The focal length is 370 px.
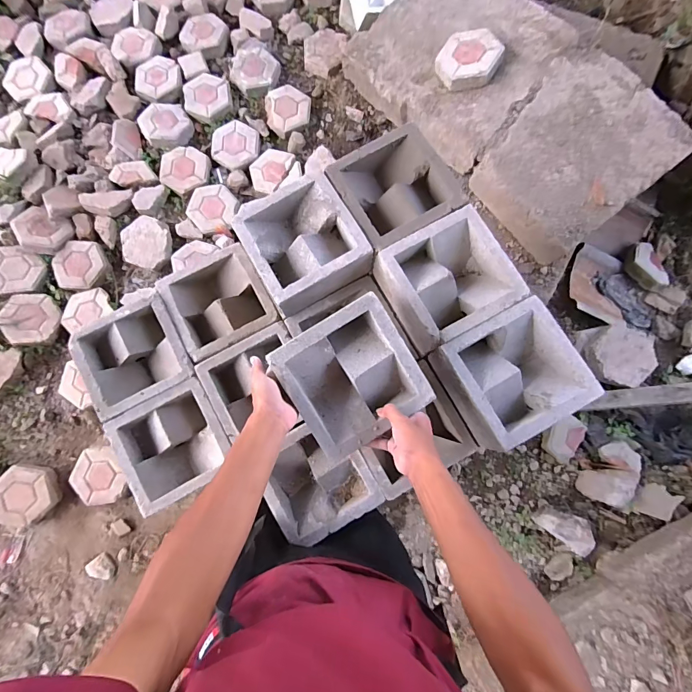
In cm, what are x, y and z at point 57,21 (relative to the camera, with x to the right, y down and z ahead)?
(-135.9, -152.1, 166.0)

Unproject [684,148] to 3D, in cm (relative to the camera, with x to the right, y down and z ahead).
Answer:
(106.8, -62.4, 123.7)

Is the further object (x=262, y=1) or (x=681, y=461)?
(x=262, y=1)

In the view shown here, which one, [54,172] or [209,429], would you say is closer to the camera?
[209,429]

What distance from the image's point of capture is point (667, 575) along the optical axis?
103.7 centimetres

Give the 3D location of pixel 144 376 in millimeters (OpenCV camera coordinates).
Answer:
(-439, 68, 778)

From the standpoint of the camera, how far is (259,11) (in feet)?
5.54

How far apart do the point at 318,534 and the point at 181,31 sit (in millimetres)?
2154

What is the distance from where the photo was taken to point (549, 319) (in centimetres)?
65.6

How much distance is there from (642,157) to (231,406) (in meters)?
1.46

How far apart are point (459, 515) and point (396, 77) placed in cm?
156.2

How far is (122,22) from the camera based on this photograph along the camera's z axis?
1.67 m

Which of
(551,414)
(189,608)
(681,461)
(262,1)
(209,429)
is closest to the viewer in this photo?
(189,608)

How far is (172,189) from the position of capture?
1.51 meters

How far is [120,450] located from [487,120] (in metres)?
1.47

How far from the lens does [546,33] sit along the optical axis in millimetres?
1319

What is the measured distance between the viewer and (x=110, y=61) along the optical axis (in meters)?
1.60

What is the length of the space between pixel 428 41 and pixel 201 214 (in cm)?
109.0

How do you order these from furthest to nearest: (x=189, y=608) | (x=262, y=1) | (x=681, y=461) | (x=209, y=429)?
(x=262, y=1), (x=681, y=461), (x=209, y=429), (x=189, y=608)

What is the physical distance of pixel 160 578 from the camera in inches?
13.90

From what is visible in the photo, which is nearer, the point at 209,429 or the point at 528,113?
the point at 209,429

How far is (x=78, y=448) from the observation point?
131.7cm

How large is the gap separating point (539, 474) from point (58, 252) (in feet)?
6.64
